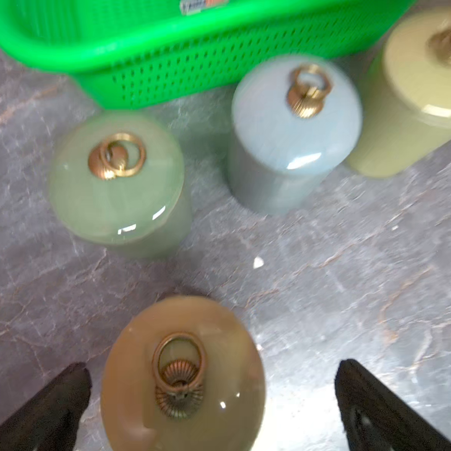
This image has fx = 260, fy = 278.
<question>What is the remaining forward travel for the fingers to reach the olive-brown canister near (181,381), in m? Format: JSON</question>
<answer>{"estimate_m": 0.009}</answer>
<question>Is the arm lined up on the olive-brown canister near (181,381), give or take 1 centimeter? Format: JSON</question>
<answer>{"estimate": false}</answer>
